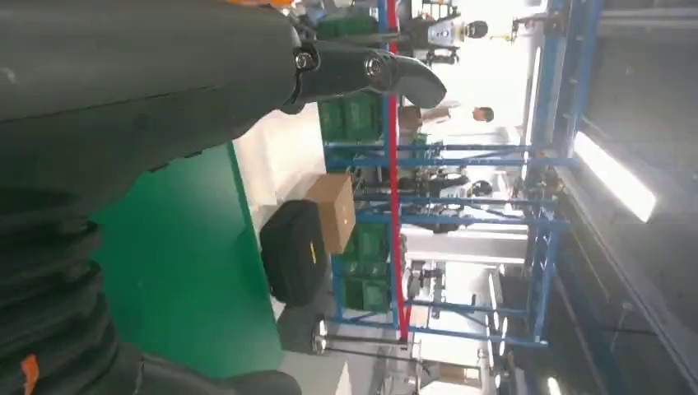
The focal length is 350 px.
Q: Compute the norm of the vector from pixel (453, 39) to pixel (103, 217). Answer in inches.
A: approximately 136.9 inches
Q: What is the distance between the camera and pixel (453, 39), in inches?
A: approximately 130.8 inches
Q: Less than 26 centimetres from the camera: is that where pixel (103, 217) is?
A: no
